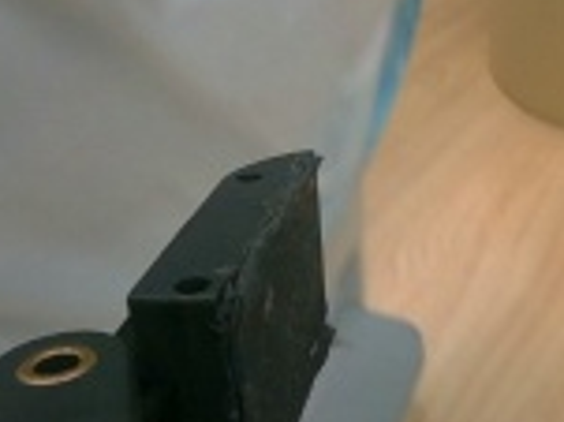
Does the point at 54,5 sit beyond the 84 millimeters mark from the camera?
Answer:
yep
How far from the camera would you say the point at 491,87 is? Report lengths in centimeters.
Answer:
about 45.4 centimeters
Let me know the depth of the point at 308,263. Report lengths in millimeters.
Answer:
about 108 millimeters
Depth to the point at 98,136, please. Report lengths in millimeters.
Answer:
about 151 millimeters
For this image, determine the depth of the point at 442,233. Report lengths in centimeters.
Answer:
about 38.0 centimeters
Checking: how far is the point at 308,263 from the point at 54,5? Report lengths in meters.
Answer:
about 0.057 meters
